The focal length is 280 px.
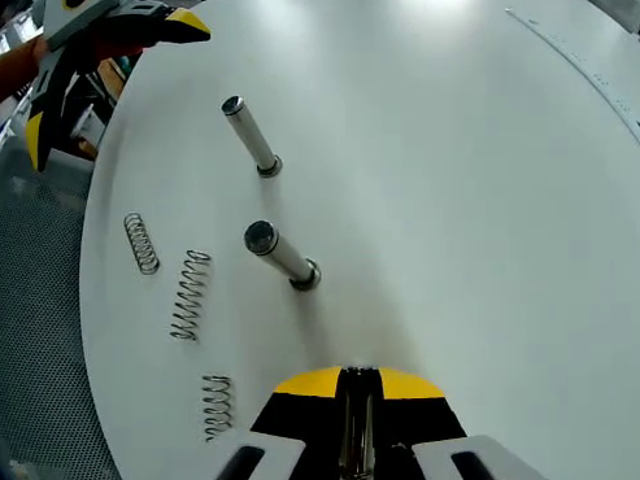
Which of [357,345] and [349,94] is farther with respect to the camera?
[349,94]

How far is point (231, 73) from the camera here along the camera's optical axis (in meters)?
0.227

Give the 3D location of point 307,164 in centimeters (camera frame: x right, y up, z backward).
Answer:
(-0.9, 4.7, -16.6)

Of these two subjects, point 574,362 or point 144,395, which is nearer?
point 574,362

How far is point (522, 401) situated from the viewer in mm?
94

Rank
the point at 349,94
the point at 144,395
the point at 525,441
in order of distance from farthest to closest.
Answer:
the point at 349,94 > the point at 144,395 > the point at 525,441

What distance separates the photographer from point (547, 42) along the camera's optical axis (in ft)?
0.582

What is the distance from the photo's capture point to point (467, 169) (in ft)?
0.470

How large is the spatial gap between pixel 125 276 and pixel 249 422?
13.8cm

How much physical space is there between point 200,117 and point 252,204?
11.7 cm

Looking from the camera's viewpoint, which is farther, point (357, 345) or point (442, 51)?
point (442, 51)

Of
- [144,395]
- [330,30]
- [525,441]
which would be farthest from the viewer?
[330,30]

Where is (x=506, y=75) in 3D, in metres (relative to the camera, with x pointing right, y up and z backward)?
(0.156, 0.144, -0.165)

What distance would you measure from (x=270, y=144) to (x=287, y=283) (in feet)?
0.315

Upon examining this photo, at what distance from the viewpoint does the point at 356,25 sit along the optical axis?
222 millimetres

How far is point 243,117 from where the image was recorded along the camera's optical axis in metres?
0.123

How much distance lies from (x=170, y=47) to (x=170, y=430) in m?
0.487

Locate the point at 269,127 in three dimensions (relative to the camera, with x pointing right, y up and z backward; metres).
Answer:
(-0.038, 0.080, -0.185)

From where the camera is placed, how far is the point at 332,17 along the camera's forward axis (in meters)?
0.238

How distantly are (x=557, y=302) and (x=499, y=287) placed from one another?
4.0cm

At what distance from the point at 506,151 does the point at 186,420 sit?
264 mm

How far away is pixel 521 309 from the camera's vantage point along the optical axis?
0.111 m

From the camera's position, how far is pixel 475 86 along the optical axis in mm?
165
